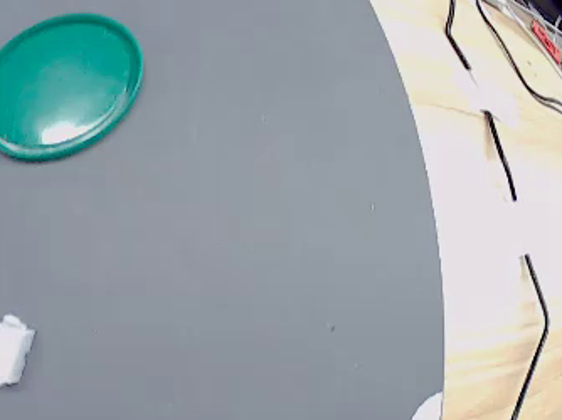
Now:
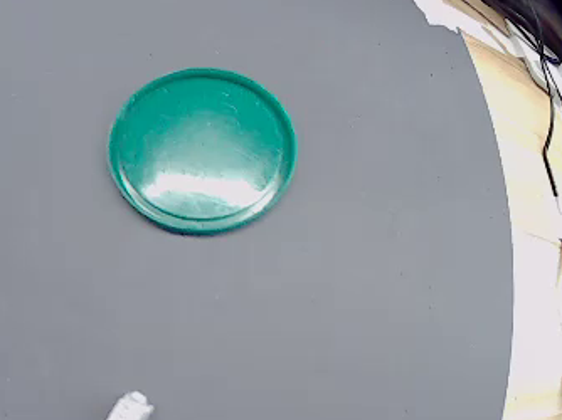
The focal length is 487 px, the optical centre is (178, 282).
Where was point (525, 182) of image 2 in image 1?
[423, 57]
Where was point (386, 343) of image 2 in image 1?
[267, 230]
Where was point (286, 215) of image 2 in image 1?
[138, 125]
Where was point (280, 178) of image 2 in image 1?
[127, 92]
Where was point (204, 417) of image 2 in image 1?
[84, 334]
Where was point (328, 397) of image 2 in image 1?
[211, 295]
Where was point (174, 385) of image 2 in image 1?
[50, 306]
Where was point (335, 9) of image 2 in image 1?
out of view
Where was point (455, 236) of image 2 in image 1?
[335, 114]
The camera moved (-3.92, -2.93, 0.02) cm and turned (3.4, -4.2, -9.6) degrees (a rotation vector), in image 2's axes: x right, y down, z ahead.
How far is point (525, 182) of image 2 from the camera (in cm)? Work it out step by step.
Match in image 1: (423, 57)
Lens distortion: too large to triangulate
Estimated depth ≈ 19.4 cm
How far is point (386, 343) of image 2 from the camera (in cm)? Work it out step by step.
Match in image 1: (267, 230)
Lens distortion: too large to triangulate
Estimated depth ≈ 19.1 cm
